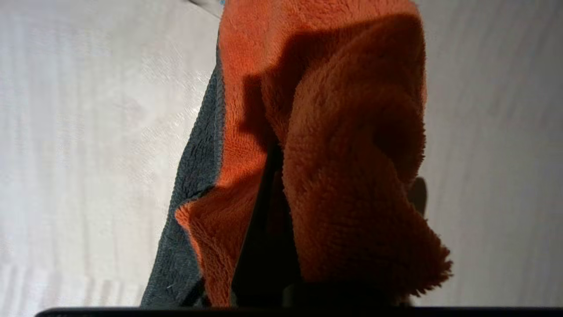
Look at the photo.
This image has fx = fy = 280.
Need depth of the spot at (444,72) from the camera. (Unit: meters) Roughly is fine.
0.16 m
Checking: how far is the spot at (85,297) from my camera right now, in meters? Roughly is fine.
0.17 m
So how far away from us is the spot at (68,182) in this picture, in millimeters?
161 mm
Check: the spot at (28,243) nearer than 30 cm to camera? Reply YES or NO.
YES
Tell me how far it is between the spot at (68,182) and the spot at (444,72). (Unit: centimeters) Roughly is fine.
22 cm
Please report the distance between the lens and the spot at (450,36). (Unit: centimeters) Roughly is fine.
16 cm
